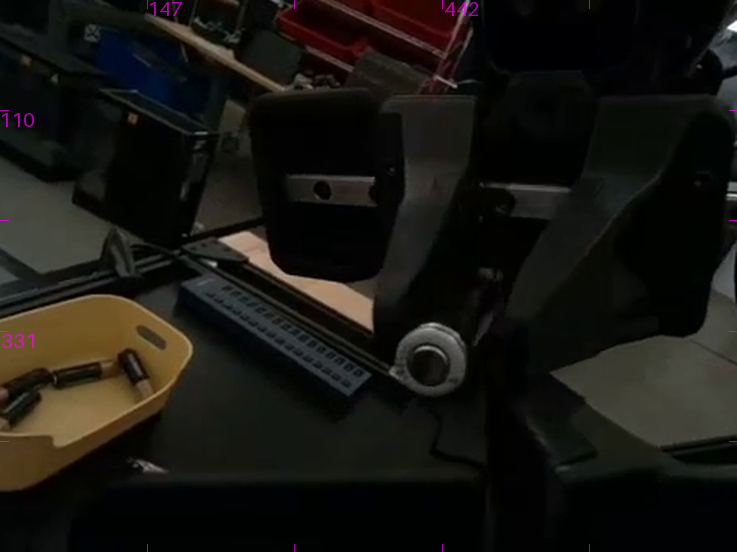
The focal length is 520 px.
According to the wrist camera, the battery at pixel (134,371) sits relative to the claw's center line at 0.169 metres down.
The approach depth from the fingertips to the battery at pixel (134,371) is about 0.271 metres.
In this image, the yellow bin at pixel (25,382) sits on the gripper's left.
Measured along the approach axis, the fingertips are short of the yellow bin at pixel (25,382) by 0.226 metres.
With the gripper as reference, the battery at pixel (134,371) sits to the left.
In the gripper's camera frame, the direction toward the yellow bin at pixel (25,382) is down.
